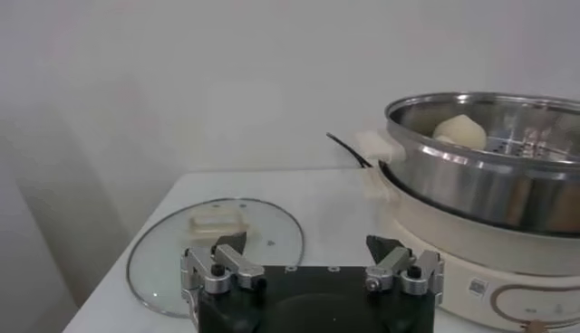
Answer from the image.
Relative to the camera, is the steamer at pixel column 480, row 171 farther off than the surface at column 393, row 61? No
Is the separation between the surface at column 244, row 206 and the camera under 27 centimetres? No
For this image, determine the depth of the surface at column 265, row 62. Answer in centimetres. Roughly 62.6 centimetres from the viewpoint.
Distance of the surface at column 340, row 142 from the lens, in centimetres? 67.9 centimetres, roughly.
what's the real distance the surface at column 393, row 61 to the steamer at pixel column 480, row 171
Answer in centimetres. ~41.1 centimetres
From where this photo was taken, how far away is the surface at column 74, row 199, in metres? Depth: 0.772 metres.
